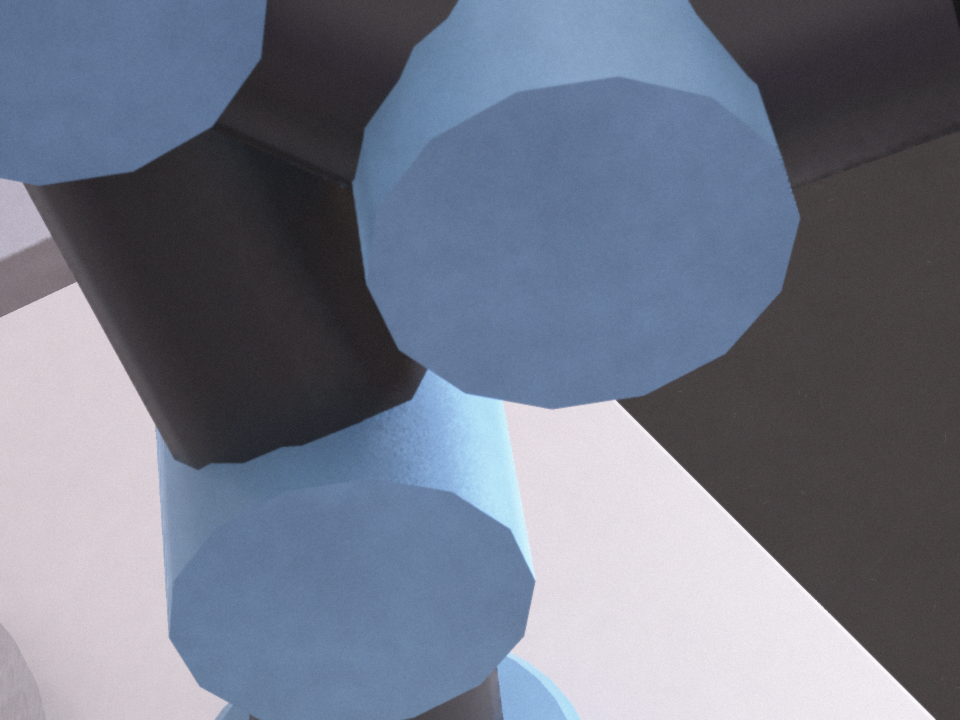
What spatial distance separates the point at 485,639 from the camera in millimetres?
629

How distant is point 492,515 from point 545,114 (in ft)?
0.417

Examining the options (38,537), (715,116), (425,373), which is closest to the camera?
(715,116)

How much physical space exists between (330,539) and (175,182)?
0.089m

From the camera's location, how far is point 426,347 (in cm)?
53.3

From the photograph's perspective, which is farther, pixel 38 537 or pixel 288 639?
pixel 38 537

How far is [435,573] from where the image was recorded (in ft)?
2.013

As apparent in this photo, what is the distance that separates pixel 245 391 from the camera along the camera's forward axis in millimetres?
590

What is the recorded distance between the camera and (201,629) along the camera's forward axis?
617 mm

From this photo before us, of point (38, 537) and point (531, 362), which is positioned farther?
point (38, 537)

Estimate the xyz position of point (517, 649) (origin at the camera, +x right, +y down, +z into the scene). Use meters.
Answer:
(0.010, 0.075, 0.790)

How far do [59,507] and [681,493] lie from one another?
0.172 m

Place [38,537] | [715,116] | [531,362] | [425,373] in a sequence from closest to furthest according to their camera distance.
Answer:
[715,116], [531,362], [425,373], [38,537]

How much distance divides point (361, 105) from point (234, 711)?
0.832ft

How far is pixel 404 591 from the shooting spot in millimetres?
616

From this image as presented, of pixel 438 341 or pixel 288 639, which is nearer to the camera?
pixel 438 341

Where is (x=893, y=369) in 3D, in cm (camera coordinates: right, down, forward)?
(28.3, 0.7, 208.0)

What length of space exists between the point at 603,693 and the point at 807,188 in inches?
58.09

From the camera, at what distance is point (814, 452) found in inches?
79.91

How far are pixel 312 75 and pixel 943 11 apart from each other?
0.109 meters

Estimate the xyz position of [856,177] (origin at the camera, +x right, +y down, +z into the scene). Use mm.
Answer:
(276, -134, 2227)

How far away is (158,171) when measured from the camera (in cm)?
54.9

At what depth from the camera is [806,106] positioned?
1.730 ft
